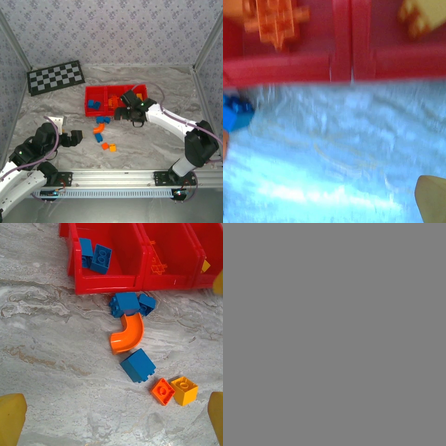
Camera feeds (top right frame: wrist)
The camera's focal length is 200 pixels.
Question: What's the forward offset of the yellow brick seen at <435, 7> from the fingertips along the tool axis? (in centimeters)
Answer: 8.2

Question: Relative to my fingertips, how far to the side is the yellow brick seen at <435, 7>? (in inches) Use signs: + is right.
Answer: 3.2

